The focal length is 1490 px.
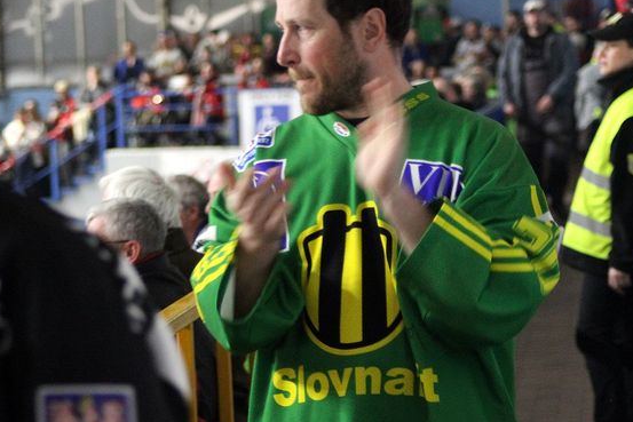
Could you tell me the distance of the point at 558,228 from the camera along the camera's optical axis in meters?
2.91

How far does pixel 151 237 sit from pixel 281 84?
57.0ft

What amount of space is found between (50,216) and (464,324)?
1262mm

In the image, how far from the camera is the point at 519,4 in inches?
1027

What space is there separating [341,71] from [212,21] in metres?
28.1

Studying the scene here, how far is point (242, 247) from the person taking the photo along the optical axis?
8.71 feet

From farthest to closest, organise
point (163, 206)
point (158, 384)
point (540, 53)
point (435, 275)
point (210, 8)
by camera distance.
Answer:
point (210, 8), point (540, 53), point (163, 206), point (435, 275), point (158, 384)

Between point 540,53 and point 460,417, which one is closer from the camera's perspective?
point 460,417

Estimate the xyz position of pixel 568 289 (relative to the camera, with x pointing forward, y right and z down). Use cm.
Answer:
(1204, 203, 64)

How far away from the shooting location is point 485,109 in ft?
49.4

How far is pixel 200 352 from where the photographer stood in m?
4.45

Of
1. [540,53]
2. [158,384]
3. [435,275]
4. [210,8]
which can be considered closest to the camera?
[158,384]

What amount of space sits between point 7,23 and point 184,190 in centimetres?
2582

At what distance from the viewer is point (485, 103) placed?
1524 cm

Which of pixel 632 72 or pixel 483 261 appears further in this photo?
pixel 632 72

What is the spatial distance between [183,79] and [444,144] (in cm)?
2065

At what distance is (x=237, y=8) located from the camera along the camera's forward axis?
99.8 feet

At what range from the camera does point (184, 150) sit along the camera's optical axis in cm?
2016

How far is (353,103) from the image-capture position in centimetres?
285

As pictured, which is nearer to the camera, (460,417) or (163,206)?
(460,417)

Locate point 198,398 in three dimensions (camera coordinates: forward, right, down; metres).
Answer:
(4.37, -0.35, 0.55)

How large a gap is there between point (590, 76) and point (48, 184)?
11.5 meters

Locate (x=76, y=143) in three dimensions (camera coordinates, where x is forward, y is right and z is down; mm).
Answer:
(23246, -3752, -1054)
